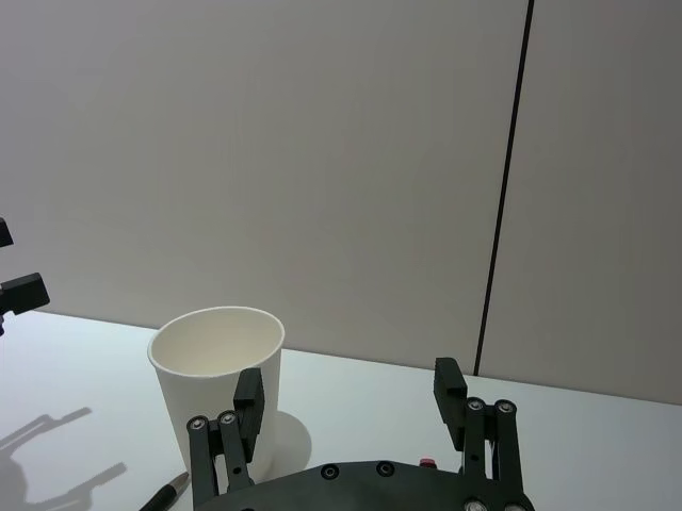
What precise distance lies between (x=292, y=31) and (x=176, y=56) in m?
0.112

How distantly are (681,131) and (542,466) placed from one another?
26.8 cm

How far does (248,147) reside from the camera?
0.388m

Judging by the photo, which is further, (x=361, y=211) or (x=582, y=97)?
(x=361, y=211)

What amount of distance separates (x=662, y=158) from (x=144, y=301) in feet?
1.714

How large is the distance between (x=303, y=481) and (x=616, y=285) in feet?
1.165

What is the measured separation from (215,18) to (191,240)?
21.3cm

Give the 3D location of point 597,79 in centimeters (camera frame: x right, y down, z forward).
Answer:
(18.7, -12.8, 30.1)

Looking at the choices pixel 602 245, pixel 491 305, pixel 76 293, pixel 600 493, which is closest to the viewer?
pixel 600 493

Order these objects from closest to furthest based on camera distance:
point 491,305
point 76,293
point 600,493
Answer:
point 600,493 → point 491,305 → point 76,293

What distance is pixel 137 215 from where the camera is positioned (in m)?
0.448

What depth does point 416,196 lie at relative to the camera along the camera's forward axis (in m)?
0.367

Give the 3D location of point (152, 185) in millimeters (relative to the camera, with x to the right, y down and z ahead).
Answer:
(-191, -72, 429)

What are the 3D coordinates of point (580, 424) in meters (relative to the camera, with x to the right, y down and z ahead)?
(0.206, 0.144, 0.355)

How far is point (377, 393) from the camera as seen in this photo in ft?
1.297

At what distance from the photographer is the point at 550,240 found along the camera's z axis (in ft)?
1.163

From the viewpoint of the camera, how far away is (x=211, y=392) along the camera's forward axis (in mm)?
243

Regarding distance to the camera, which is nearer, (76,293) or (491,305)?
(491,305)

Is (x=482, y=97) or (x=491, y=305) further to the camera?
(x=491, y=305)

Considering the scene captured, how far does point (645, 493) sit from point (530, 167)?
0.252 meters

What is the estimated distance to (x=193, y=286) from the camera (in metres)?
0.468

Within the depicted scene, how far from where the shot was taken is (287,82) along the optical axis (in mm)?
356

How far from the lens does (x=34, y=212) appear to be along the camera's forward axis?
0.477 meters
